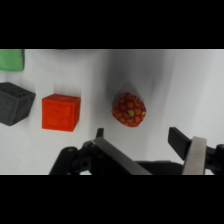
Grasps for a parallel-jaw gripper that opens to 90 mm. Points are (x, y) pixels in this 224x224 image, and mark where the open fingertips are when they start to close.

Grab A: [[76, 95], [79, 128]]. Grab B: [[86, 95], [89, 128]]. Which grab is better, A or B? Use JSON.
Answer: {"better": "A", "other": "slips"}

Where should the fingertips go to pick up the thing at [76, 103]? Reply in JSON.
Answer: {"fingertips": [[40, 101], [86, 108]]}

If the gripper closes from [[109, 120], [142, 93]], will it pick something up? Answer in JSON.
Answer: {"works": true}

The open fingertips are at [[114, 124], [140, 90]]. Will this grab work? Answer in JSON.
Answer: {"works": true}

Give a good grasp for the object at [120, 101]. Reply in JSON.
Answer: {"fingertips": [[111, 121], [145, 96]]}

